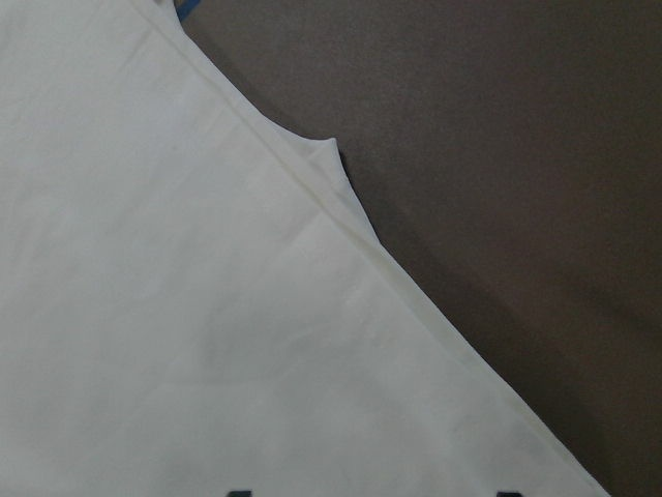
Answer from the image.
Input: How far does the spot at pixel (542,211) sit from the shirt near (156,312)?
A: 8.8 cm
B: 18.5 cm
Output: B
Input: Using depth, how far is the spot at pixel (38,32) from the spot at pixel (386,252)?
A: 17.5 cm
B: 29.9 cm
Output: B
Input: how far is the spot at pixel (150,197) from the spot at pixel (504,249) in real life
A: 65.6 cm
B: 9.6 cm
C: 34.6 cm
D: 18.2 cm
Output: D
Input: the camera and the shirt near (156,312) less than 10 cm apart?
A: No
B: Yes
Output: A
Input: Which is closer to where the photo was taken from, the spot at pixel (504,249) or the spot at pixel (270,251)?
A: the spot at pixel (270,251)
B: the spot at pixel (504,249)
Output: B
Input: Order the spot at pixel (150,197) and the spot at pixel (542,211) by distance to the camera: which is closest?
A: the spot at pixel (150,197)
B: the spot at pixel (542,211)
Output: B
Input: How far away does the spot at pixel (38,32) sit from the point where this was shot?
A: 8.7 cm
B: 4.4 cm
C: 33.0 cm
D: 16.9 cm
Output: C
